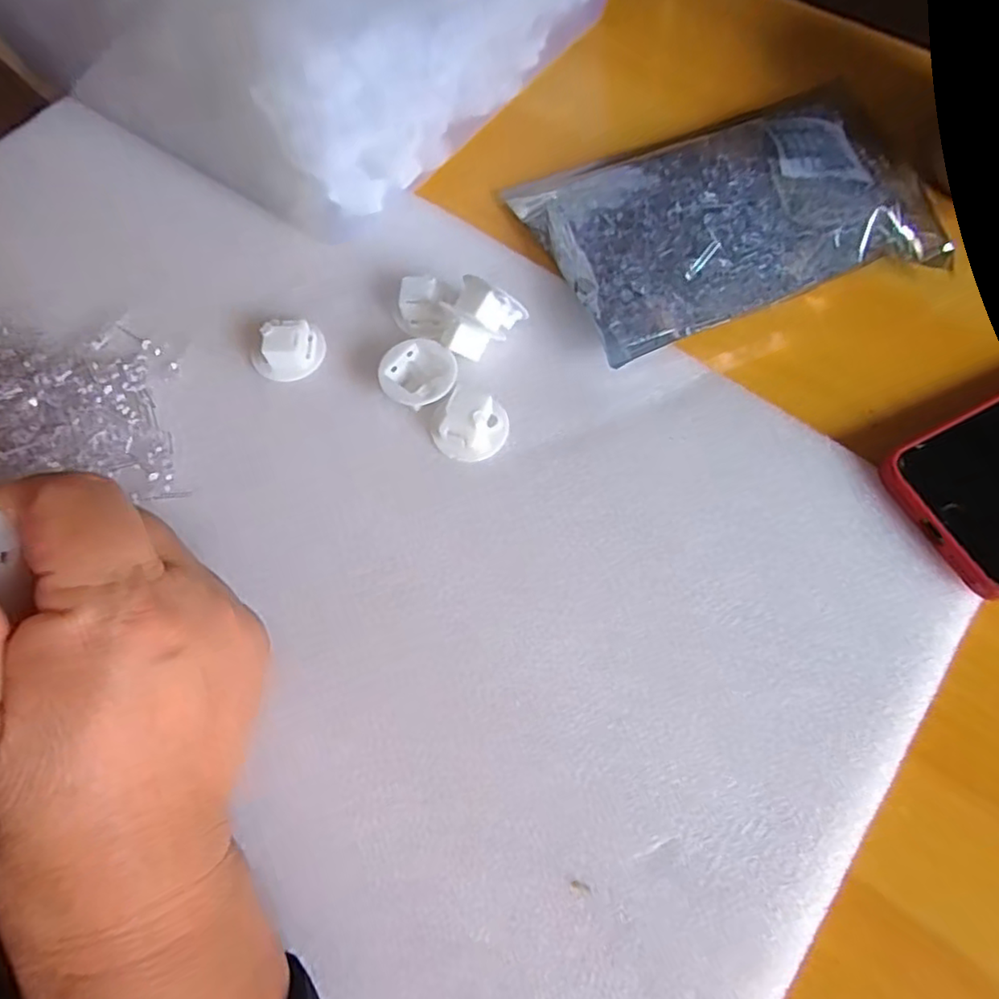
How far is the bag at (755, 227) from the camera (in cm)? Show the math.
Endpoints: (566, 277), (911, 168)
Real span ≈ 17.6 cm
Span in pixels = √((911 - 566)² + (277 - 168)²) = 362 px
Focal length ≈ 640 px
Depth = focal length × real span / span in pixels = 640 × 17.6 / 362 = 31.1 cm
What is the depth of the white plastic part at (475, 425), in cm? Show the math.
Endpoints: (431, 426), (509, 426)
Real span ≈ 3.3 cm
Span in pixels = 509 - 431 = 78 px
Depth = focal length × real span / span in pixels = 640 × 3.3 / 78 = 27.1 cm
